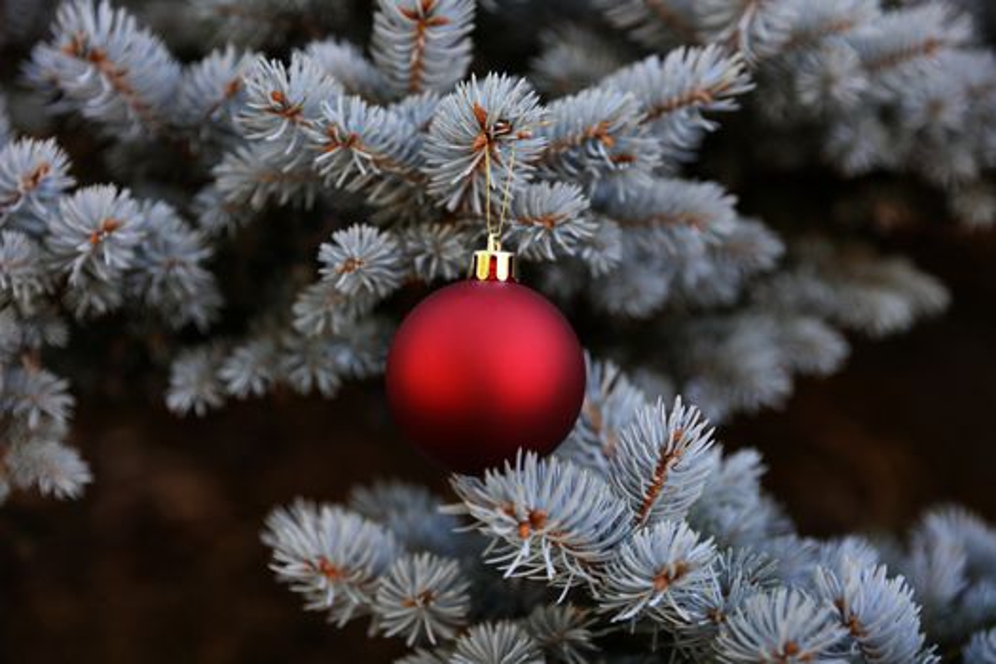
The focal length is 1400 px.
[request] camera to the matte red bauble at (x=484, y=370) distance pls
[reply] about 41.8 centimeters
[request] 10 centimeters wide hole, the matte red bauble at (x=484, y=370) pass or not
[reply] yes
